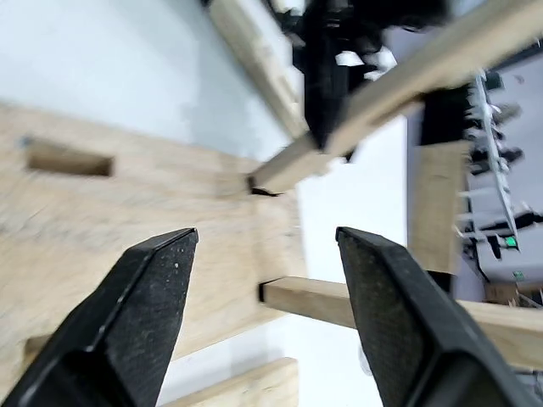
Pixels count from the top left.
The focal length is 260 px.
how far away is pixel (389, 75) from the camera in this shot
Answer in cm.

I'd estimate 15.0 centimetres.

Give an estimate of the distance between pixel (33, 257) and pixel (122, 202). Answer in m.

It's about 0.048 metres.

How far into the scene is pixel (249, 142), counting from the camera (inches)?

Roughly 10.4 inches from the viewpoint.

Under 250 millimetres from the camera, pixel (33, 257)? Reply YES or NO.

YES

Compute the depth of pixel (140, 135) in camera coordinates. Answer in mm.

I'd estimate 164 millimetres.

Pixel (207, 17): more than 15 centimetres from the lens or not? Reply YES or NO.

YES

